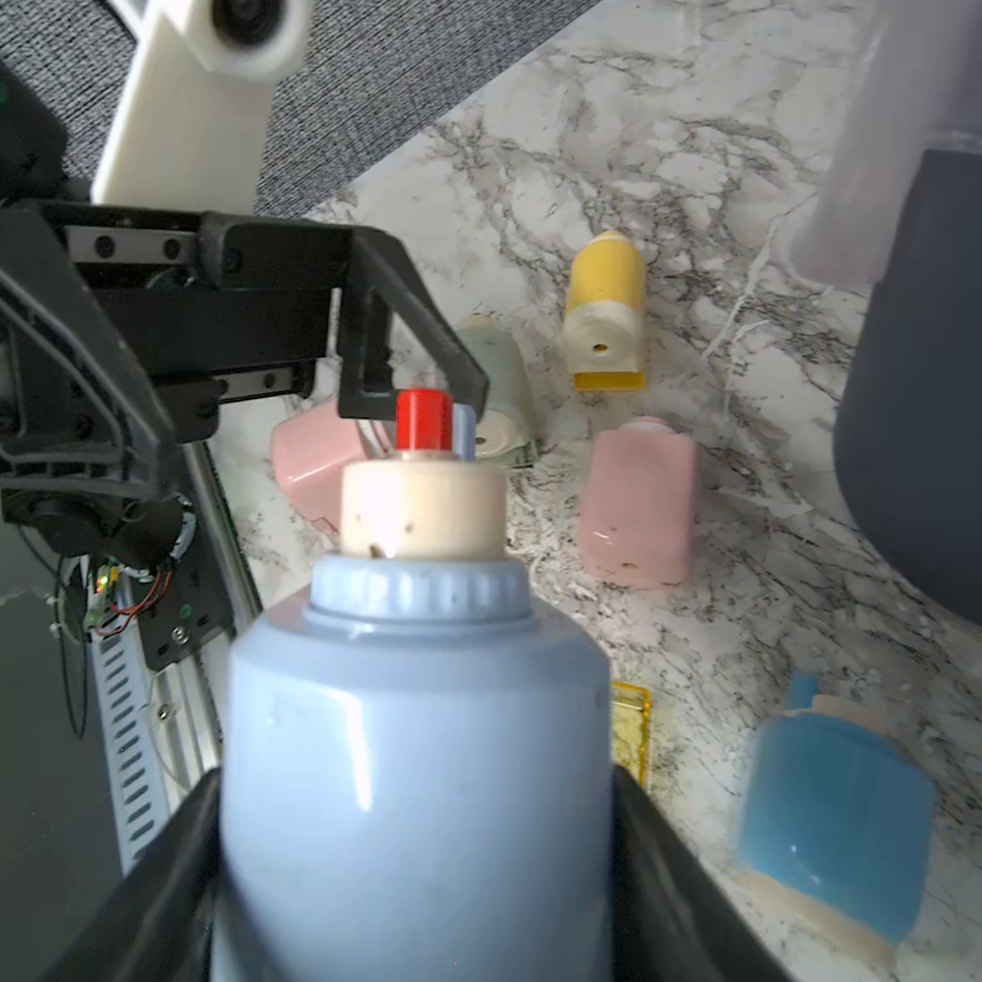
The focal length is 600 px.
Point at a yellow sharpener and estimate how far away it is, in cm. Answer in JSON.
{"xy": [608, 274], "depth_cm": 36.4}
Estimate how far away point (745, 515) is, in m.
0.36
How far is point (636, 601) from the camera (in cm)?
35.6
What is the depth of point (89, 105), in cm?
56.4
